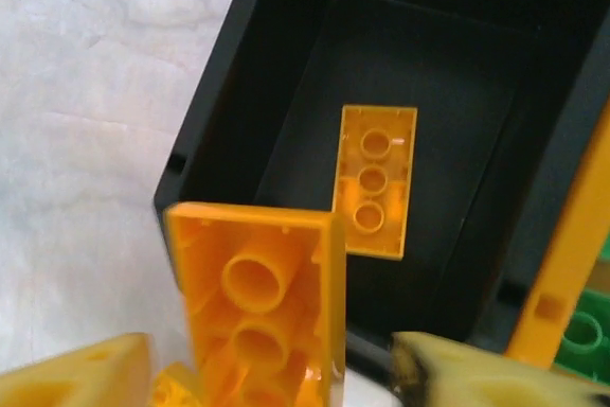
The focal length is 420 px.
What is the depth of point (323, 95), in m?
0.21
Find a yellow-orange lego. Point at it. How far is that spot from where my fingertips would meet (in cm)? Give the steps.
Where the fingertips would meet: pixel (272, 354), depth ≈ 9.3 cm
Yellow-orange lego: pixel (373, 175), depth ≈ 18.3 cm
Ahead = object depth - fingertip depth = 18.3 - 9.3 = 9.0 cm
Right of the fingertips ≈ 4.6 cm
Down from the fingertips ≈ -4.5 cm
Distance = √(ahead² + right² + down²) = √(9.0² + 4.6² + (-4.5)²) = 11.1 cm
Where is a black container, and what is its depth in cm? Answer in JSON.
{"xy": [479, 34], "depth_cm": 19.5}
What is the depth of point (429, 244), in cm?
19.4
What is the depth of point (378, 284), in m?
0.20
